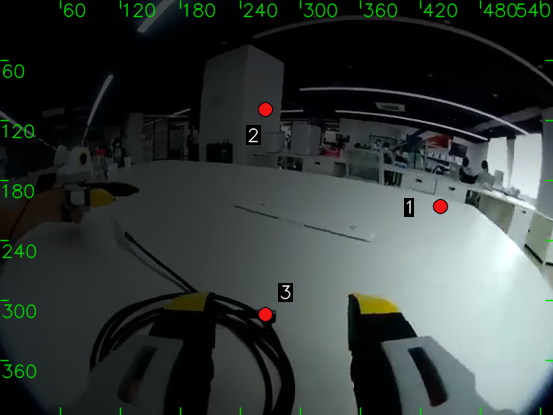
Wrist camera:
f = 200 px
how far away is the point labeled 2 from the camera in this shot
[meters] The point labeled 2 sits about 3.15 metres away.
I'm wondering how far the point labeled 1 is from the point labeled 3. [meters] Looks like 0.70 metres.
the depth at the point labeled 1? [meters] Roughly 0.52 metres.
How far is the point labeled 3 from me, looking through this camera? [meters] The depth is 0.14 metres.
